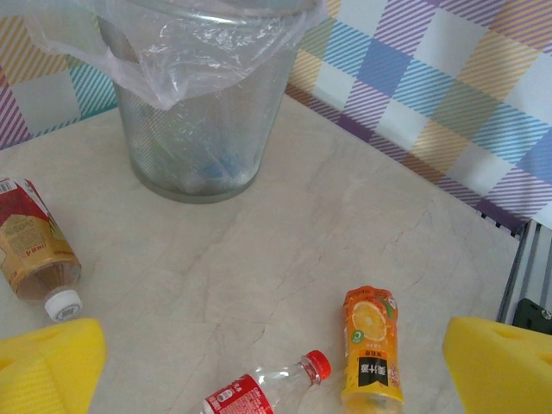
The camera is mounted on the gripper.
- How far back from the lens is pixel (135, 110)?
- 16.1 in.
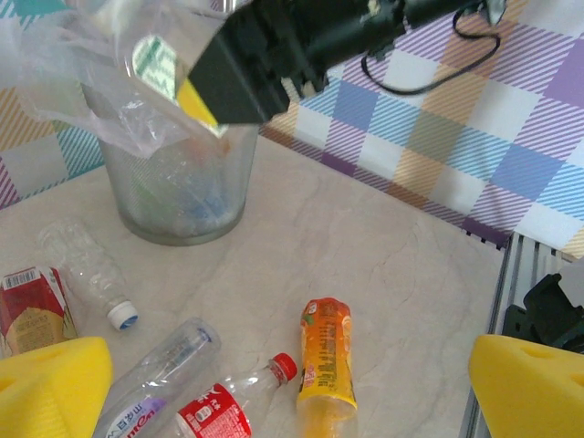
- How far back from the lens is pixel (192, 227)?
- 20.9 in.
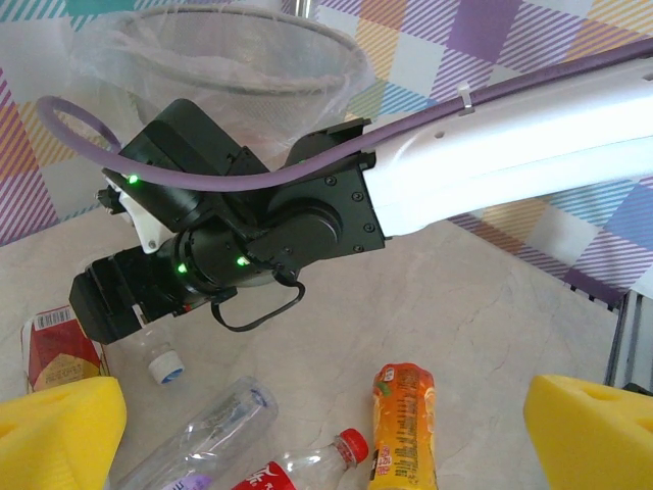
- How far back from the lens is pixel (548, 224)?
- 27.2 in.
